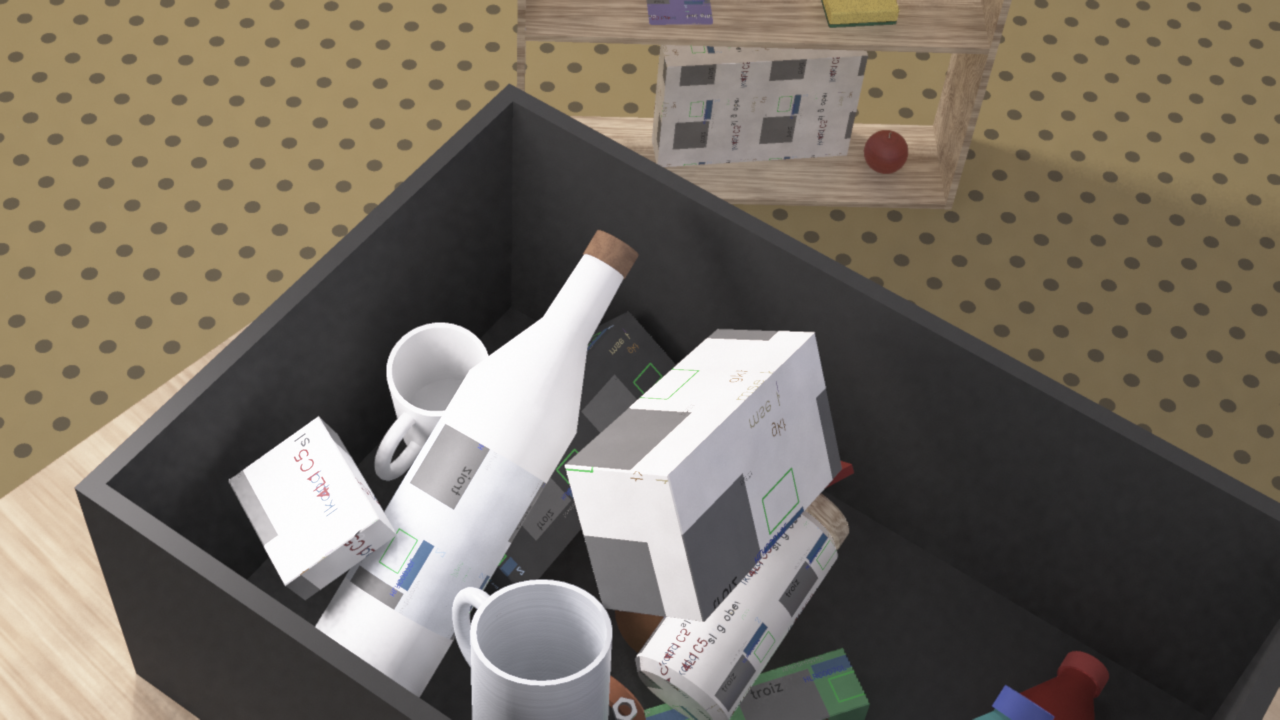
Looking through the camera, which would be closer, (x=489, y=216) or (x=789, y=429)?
(x=789, y=429)

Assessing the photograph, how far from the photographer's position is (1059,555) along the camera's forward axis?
1210 millimetres

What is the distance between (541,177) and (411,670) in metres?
0.357

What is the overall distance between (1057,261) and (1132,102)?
371 millimetres

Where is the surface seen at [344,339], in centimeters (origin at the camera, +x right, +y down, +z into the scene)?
(-18.9, -1.3, 119.6)

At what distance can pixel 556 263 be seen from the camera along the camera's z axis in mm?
1330

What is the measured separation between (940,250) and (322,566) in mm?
1754

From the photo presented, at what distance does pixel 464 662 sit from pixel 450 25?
186.0cm

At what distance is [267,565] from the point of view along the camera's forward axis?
49.53 inches

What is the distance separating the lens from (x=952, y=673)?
1240mm

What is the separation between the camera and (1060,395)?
111.2cm

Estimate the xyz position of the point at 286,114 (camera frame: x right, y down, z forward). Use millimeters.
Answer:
(-529, -367, 2790)

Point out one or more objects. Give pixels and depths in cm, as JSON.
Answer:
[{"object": "jar", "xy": [743, 623], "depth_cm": 110.4}, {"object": "box", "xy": [311, 508], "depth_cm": 109.9}]

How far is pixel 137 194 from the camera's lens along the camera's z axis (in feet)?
8.786

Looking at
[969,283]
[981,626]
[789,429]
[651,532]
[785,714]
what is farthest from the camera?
[969,283]

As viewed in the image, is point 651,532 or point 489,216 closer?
point 651,532

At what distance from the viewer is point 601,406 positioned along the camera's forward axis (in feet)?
4.120

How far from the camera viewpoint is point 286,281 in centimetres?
259.8
